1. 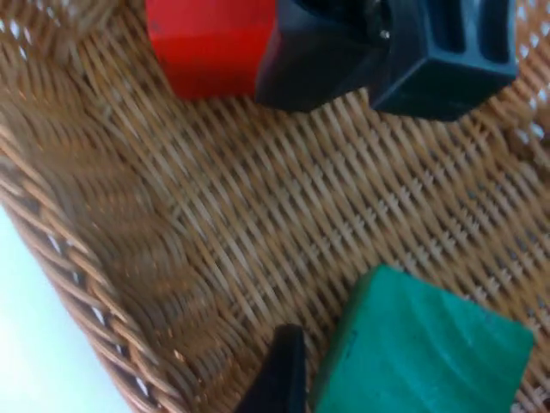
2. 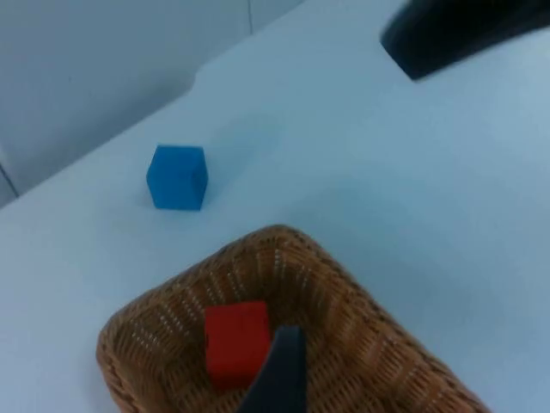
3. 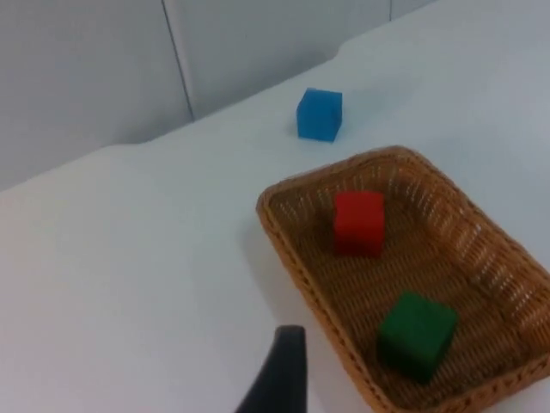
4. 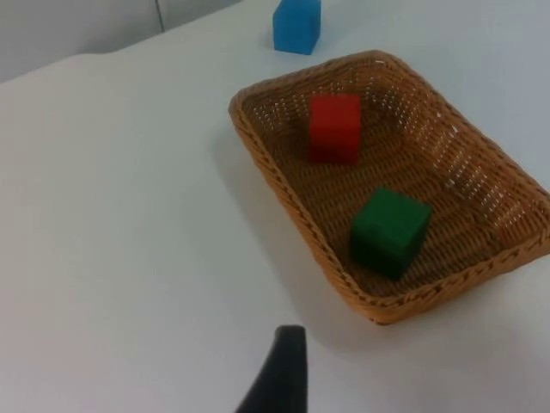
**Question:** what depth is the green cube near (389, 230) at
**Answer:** 42.1cm

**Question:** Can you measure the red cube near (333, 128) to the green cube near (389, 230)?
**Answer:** 13.6cm

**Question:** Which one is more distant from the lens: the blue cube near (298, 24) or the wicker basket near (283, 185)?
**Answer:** the blue cube

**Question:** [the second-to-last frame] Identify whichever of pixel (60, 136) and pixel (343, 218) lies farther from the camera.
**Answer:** pixel (60, 136)

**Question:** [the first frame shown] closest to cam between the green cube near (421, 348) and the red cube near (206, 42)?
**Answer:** the green cube

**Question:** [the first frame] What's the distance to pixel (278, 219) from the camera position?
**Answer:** 21.3cm

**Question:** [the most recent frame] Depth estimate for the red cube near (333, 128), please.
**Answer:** 51.0cm

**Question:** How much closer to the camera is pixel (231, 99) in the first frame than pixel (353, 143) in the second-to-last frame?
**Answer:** 49.1cm

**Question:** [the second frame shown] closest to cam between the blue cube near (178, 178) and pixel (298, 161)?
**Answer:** the blue cube near (178, 178)

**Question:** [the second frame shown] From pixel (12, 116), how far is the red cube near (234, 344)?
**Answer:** 36.9cm

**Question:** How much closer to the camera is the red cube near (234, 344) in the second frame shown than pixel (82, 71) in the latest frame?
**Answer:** 29.1cm

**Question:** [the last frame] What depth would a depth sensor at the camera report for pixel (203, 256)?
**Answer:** 48.9cm

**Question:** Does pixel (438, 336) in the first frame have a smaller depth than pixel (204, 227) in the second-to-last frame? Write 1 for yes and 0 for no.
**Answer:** 1

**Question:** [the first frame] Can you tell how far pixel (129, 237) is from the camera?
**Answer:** 18.5cm

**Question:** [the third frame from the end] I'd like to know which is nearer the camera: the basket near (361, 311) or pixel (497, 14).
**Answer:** pixel (497, 14)

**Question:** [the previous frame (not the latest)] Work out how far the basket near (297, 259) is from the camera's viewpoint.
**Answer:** 49.6cm

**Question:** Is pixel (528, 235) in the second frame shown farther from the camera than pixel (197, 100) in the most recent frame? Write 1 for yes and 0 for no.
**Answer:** 0

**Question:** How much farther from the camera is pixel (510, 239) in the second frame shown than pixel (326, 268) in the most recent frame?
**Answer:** 12.8cm

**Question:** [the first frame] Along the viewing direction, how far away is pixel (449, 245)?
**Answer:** 21.0cm

